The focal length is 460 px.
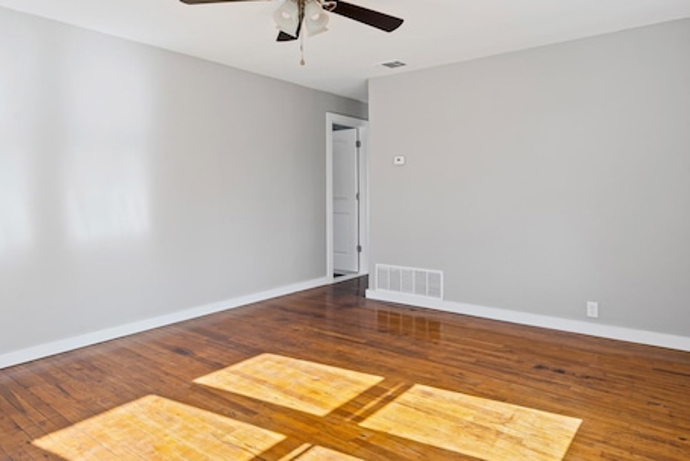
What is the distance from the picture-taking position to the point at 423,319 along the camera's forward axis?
14.7 feet

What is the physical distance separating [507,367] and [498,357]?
0.20 meters

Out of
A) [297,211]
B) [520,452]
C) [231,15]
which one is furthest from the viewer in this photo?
[297,211]

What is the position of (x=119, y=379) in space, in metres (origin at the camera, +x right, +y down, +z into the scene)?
(-1.48, 0.97, 3.13)

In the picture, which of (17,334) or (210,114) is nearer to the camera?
(17,334)

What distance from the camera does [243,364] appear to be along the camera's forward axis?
3361 millimetres

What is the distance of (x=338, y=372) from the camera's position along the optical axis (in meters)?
3.22

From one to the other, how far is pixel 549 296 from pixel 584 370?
1.01 meters

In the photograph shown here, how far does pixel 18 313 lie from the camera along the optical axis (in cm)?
339

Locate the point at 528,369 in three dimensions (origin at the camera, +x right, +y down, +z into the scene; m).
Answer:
(1.26, 0.94, 3.21)

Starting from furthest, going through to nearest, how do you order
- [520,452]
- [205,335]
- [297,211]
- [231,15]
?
[297,211] > [205,335] > [231,15] > [520,452]

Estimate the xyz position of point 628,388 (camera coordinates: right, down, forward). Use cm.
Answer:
(174, 96, 288)

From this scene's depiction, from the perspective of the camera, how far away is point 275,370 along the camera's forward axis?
3247mm

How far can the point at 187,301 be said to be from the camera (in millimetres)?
4513

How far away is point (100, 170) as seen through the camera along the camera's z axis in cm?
377

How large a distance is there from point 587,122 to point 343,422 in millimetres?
3077

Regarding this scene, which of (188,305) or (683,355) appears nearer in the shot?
(683,355)

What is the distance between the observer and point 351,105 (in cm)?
638

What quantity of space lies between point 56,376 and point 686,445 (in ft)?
12.1

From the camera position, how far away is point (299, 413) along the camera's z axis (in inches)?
104

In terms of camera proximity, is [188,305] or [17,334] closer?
[17,334]

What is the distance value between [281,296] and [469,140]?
8.92ft

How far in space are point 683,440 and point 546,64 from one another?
2978mm
